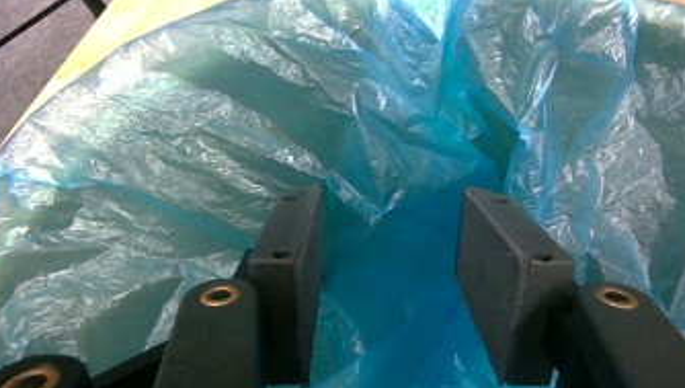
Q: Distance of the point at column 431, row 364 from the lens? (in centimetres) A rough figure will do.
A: approximately 12 centimetres
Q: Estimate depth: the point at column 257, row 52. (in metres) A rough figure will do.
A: approximately 0.13 metres
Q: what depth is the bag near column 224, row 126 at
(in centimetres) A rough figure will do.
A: approximately 12 centimetres
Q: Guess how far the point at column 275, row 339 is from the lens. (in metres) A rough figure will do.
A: approximately 0.07 metres
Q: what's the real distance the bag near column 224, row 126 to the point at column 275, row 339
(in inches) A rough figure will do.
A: approximately 3 inches
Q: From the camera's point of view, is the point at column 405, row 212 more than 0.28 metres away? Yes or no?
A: no
